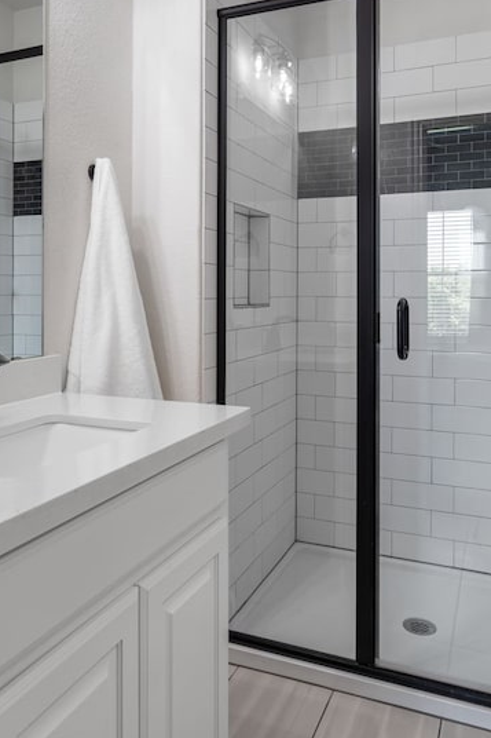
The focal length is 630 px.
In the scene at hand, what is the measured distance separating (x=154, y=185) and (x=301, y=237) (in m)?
0.55

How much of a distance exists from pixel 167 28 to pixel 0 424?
134 centimetres

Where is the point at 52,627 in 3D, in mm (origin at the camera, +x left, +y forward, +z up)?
(251, 880, -330)

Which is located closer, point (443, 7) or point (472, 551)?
point (443, 7)

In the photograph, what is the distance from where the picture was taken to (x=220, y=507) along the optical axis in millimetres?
1360

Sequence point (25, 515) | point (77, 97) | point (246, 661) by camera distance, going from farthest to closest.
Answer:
point (246, 661), point (77, 97), point (25, 515)

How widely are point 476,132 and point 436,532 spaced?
55.1 inches

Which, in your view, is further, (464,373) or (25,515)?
(464,373)

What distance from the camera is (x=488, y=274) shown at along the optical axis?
210 cm

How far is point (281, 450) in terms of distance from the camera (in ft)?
7.85

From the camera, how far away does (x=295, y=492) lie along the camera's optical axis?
2.46 metres

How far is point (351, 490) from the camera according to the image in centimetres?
224

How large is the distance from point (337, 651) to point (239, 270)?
4.02 ft

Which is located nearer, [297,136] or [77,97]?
[77,97]

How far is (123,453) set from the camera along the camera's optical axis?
105 cm

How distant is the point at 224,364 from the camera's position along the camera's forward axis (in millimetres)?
2095

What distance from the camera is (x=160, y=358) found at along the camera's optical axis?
203 cm

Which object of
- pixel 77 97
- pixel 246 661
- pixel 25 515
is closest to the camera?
pixel 25 515

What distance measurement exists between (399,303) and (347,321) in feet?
0.68

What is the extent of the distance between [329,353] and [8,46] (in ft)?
4.38

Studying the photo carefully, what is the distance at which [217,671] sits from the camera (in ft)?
4.47

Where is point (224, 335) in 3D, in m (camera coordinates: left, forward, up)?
(0.07, 2.08, 0.12)

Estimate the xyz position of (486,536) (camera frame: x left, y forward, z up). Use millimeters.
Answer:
(-851, 2329, -575)
